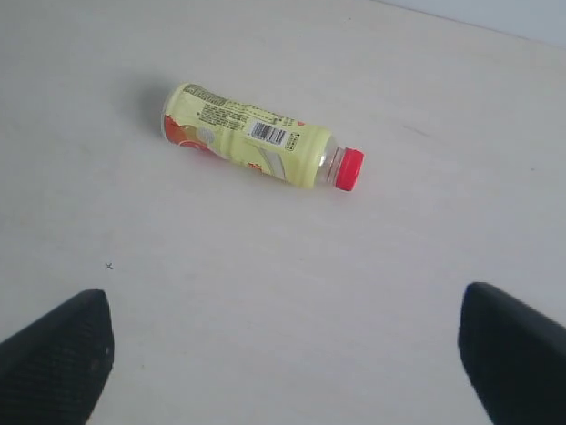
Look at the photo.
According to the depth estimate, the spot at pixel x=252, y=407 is 42.3 cm from the camera.
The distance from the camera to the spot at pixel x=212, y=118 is 42.7 cm.
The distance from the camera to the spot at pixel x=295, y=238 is 45.4 cm.
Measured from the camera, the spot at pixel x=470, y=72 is 47.9 cm away.
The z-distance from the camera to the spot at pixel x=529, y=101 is 46.6 cm.
